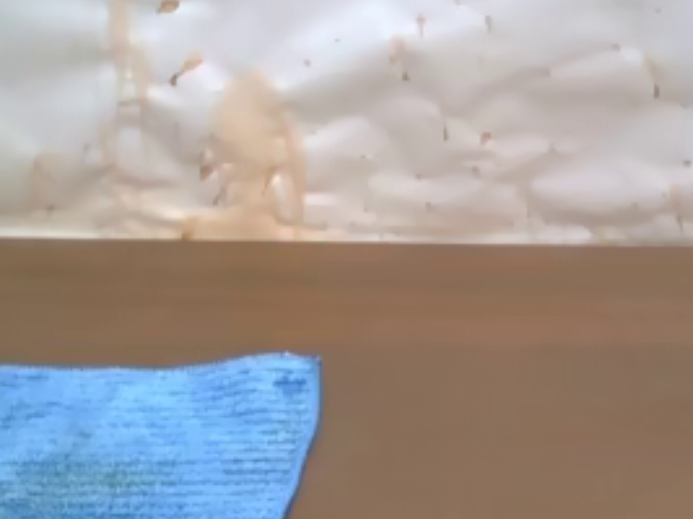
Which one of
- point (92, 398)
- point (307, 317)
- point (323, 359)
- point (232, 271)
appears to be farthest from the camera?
point (232, 271)

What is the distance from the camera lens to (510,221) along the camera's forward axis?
2.032 ft

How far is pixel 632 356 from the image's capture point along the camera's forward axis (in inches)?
18.40

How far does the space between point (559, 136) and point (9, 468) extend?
1.314ft

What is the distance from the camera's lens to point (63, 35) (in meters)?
0.60

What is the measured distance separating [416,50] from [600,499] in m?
0.34

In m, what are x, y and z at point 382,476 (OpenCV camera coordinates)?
(0.017, 0.100, 0.385)

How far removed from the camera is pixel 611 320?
50.8 cm

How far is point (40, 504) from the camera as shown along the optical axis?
0.38 meters

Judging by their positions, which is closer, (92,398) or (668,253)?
(92,398)

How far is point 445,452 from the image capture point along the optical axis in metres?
0.40

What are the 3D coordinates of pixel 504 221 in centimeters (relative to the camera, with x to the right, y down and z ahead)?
(11.9, -2.8, 62.0)

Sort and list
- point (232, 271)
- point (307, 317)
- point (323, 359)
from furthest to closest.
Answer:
point (232, 271), point (307, 317), point (323, 359)

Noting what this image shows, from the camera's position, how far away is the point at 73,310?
0.55 metres

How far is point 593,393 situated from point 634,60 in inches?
10.07

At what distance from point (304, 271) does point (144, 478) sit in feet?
0.75

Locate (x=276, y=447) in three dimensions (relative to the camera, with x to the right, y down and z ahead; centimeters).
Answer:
(-3.2, 8.9, 40.2)

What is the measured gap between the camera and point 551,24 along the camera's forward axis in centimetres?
56.7

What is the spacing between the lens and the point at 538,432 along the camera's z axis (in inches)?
16.01

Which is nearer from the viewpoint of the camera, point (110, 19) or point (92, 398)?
point (92, 398)

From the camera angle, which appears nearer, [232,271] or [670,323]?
[670,323]

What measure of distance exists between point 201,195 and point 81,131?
0.287 feet

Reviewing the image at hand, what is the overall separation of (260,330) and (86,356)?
0.10 meters
